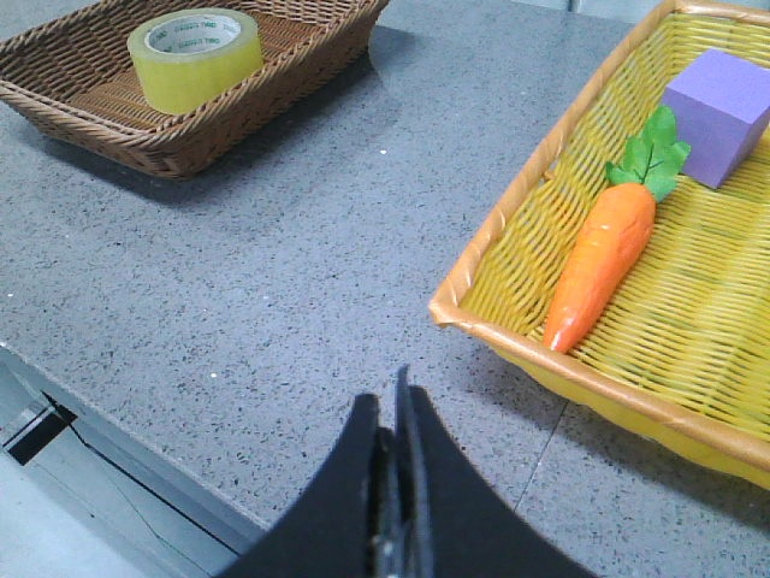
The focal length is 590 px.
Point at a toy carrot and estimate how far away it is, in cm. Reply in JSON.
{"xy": [616, 231], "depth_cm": 34.9}
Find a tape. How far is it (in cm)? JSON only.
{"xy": [190, 54], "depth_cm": 48.5}
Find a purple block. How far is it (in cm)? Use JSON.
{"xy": [717, 99], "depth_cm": 38.8}
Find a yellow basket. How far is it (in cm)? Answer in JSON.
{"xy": [671, 366], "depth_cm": 32.2}
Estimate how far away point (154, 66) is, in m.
0.485
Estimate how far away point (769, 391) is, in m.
0.309
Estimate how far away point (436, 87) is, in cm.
56.7
